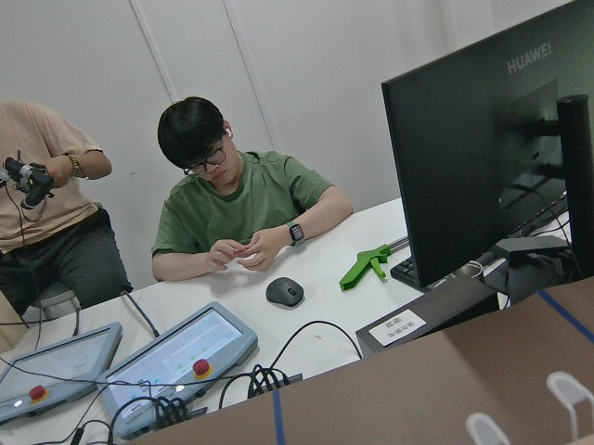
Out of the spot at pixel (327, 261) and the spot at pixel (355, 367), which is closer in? spot at pixel (355, 367)
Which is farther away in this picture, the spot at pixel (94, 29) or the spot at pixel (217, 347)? spot at pixel (94, 29)
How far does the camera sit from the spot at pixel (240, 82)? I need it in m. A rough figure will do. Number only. 2.25
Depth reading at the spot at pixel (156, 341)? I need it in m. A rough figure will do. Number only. 0.93
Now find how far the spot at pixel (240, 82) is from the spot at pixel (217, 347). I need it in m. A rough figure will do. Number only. 1.71
